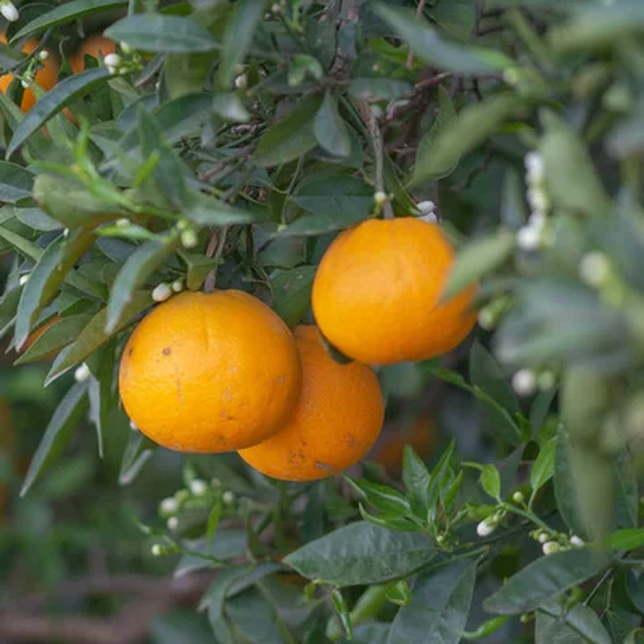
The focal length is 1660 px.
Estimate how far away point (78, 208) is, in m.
0.662
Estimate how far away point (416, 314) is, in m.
0.655
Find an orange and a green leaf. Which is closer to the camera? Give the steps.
Orange: pixel (210, 372), depth: about 69.0 cm
Green leaf: pixel (363, 556), depth: about 78.6 cm
Compare the depths: 69.0 < 78.6
Answer: orange
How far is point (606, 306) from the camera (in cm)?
53.5
